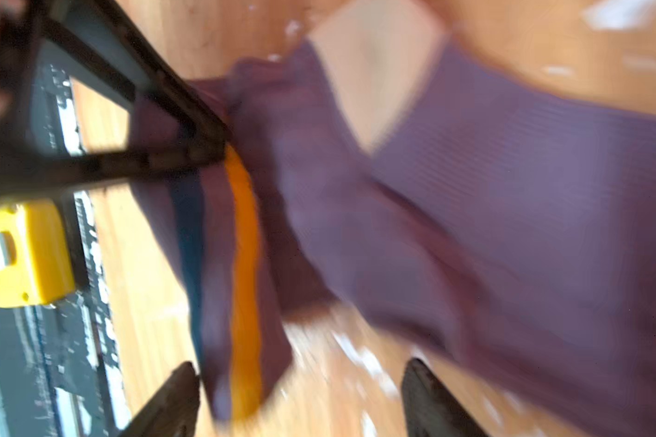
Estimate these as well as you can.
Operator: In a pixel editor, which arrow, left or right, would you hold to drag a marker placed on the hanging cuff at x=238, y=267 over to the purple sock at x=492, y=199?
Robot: right
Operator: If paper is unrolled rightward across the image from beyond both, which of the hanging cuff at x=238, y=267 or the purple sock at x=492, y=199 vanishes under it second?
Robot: the purple sock
